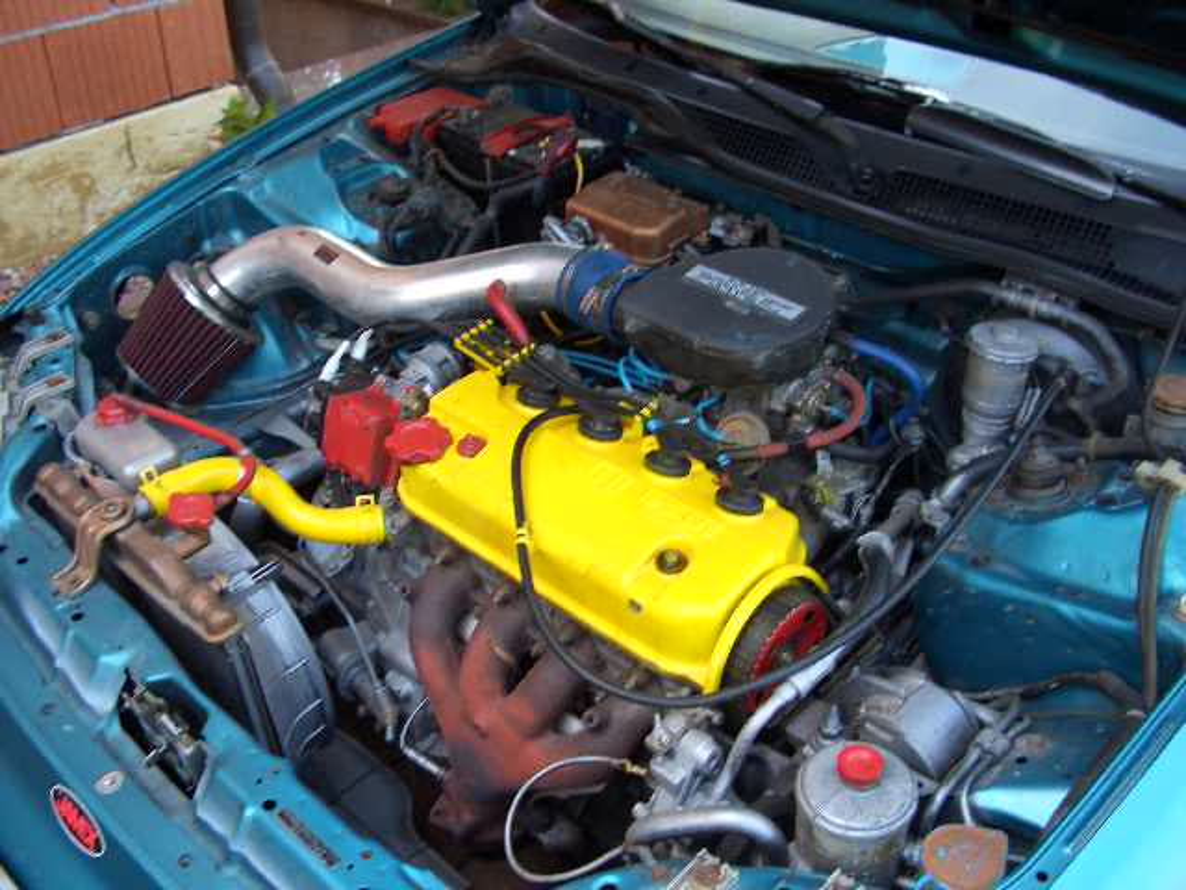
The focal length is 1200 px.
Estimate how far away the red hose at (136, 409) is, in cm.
121.5
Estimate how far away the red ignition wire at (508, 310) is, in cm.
131.0
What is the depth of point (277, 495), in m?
1.160
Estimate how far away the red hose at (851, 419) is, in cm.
123.2
